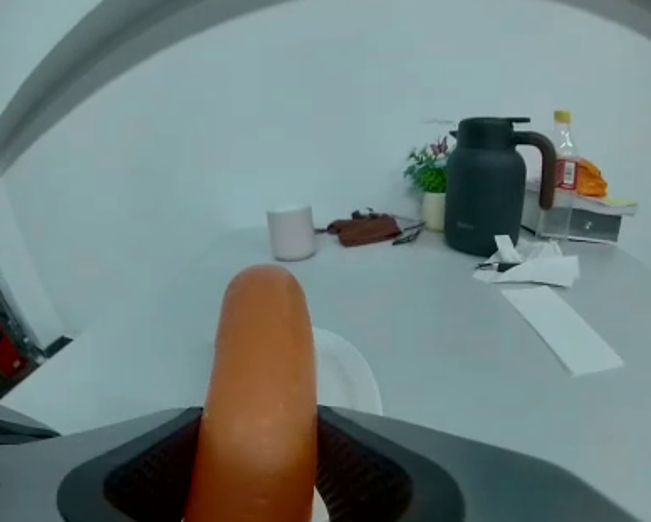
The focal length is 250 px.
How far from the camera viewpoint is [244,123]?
578mm

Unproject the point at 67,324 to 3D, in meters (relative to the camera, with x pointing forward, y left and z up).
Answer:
(1.078, 1.648, -0.408)

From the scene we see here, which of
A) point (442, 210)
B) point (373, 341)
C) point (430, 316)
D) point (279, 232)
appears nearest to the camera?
point (373, 341)

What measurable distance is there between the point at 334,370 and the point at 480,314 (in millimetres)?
182

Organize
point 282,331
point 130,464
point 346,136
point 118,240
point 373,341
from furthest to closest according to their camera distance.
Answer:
point 118,240, point 346,136, point 373,341, point 282,331, point 130,464

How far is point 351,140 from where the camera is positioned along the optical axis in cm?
57.9

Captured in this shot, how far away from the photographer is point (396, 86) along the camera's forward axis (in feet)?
1.710

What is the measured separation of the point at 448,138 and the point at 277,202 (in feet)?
1.382

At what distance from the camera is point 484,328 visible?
0.828ft

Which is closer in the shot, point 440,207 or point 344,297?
point 344,297

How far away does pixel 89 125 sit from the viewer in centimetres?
58.1

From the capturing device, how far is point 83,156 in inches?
24.73

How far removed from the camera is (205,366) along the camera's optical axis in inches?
8.47

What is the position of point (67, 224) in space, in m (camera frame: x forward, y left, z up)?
(0.755, 1.116, 0.191)

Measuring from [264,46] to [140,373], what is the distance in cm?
70.5

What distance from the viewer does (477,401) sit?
0.175m

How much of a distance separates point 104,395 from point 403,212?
0.660 meters

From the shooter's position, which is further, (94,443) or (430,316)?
(430,316)

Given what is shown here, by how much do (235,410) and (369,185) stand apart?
1.983 ft

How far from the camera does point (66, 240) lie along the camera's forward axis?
79.4cm

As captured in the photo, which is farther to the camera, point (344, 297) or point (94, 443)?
point (344, 297)

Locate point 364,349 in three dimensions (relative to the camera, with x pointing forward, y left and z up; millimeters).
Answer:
(237, -39, -83)

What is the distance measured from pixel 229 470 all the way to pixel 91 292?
1.397 m
